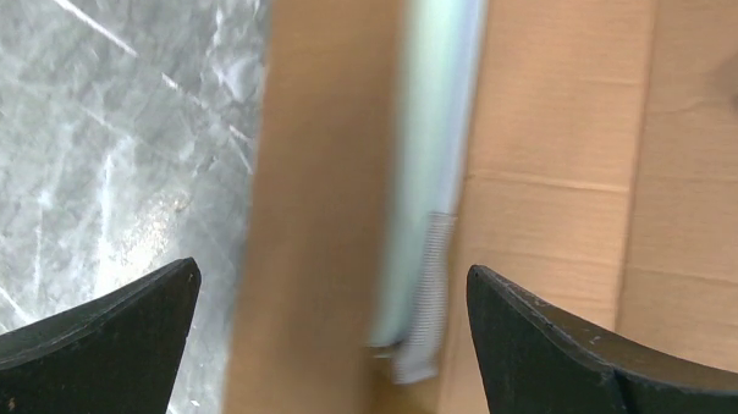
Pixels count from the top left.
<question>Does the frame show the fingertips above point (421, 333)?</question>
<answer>Yes.</answer>
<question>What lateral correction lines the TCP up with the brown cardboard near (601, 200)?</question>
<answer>11.6 cm right.</answer>
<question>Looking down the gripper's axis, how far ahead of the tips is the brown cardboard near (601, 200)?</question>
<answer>5.8 cm.</answer>
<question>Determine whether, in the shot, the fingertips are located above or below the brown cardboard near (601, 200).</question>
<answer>Below.</answer>
